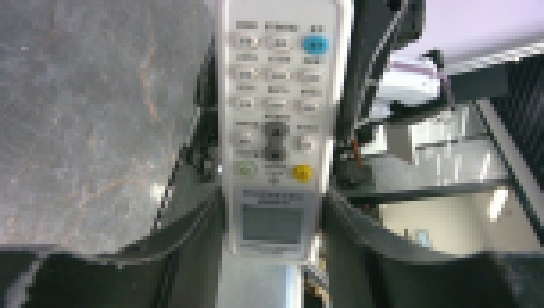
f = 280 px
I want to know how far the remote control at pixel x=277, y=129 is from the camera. 0.111 m
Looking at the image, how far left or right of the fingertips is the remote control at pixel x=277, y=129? 0.002 m right
